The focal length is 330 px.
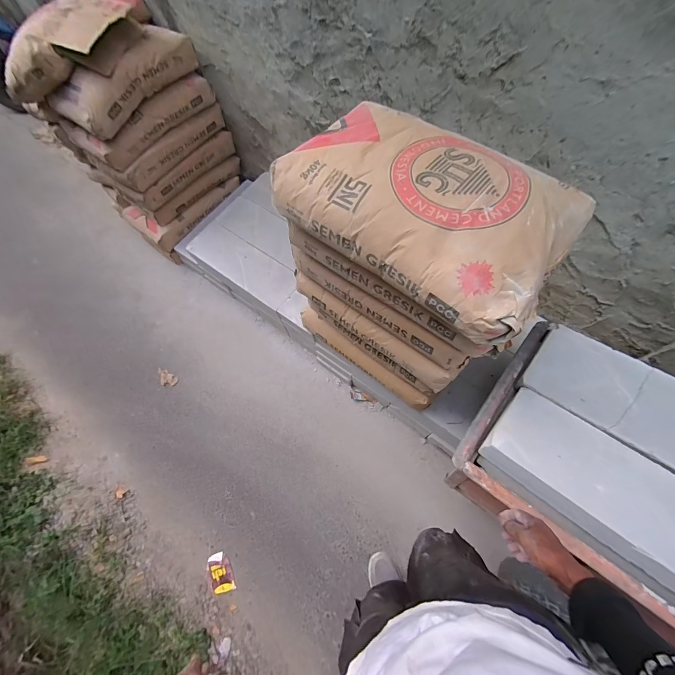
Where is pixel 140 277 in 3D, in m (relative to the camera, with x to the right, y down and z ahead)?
(-1.092, -0.330, 1.803)

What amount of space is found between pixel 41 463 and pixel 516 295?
1.945 metres

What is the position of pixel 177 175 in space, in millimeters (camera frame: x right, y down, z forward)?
(-748, -756, 1520)

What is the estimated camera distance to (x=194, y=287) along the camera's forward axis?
5.786ft

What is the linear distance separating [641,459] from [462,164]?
718 millimetres

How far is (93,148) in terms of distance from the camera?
1.294m

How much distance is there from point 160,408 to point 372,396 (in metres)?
0.980

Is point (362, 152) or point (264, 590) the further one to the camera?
point (264, 590)

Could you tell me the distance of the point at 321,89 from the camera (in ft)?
3.604

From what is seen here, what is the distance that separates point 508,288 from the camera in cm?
53.2

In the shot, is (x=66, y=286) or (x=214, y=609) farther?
(x=66, y=286)

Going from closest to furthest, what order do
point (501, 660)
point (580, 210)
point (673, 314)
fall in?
point (501, 660) < point (580, 210) < point (673, 314)

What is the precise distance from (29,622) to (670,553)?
182.4 centimetres

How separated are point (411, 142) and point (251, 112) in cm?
110.2

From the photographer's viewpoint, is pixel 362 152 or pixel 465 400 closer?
pixel 362 152

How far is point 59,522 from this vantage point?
1.330 metres

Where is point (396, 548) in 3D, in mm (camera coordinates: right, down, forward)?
(226, 807, 1243)

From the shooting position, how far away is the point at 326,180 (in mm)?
640

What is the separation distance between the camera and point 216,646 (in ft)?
3.846

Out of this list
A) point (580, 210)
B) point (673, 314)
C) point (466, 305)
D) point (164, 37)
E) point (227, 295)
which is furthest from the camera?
point (227, 295)

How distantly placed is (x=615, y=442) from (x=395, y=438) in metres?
0.806

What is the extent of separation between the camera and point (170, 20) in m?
1.264

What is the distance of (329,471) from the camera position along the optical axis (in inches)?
53.59
